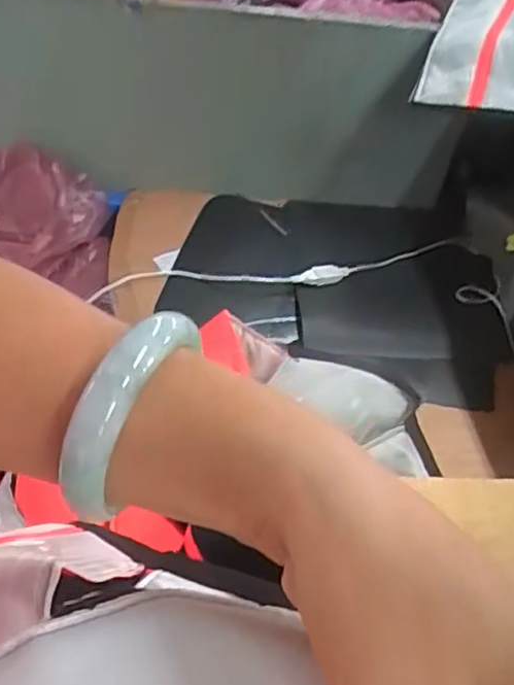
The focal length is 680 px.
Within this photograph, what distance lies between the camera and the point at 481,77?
830 millimetres

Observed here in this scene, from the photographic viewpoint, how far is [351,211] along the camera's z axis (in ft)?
3.28

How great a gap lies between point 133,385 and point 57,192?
776 mm

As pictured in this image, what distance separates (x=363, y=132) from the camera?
96.3cm

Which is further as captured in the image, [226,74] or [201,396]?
[226,74]

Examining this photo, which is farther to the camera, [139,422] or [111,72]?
[111,72]

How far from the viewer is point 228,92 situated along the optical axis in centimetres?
106.7

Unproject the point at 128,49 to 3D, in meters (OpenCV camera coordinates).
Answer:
(-0.173, -0.381, 0.941)

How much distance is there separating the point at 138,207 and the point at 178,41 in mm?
217

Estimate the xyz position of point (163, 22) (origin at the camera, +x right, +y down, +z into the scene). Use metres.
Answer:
(-0.119, -0.391, 0.890)

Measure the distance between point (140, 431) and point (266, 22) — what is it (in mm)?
842

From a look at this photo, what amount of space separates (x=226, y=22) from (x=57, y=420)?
82.0cm

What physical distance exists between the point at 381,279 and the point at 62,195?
1.439 feet

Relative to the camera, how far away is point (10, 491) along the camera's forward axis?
49.3cm

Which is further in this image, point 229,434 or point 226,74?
point 226,74

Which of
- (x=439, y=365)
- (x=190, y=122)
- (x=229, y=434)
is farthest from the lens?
(x=190, y=122)

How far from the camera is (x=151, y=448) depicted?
7.49 inches

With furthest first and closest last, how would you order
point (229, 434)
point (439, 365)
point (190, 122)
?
point (190, 122)
point (439, 365)
point (229, 434)

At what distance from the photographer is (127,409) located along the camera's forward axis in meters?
0.20

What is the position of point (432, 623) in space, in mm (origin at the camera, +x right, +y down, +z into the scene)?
(39, 63, 149)

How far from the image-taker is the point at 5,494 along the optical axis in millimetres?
493

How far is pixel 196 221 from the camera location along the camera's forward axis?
3.146 feet
